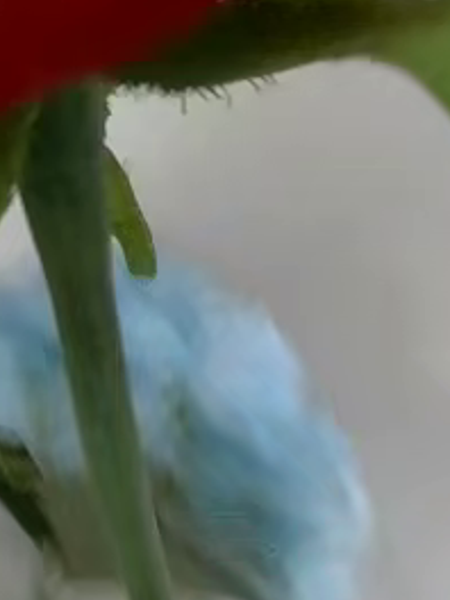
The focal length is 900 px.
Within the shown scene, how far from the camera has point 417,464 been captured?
327mm

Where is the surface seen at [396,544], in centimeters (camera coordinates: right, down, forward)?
(6.0, 8.7, 31.7)

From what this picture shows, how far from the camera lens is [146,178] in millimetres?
394

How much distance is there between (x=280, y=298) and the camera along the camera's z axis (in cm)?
36.1

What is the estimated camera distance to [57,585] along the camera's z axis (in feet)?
1.084

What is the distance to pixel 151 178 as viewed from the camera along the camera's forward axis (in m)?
0.393

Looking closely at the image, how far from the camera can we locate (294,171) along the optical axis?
382 mm

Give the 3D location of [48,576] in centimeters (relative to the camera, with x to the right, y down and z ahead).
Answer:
(-6.7, 10.6, 33.1)

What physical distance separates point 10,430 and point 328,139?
0.623 feet

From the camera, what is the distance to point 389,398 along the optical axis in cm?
33.8

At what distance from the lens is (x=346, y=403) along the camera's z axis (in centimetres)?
34.0

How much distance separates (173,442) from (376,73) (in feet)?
0.660

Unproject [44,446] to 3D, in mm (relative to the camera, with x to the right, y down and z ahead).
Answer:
(-56, 46, 273)

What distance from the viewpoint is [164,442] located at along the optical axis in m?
0.272
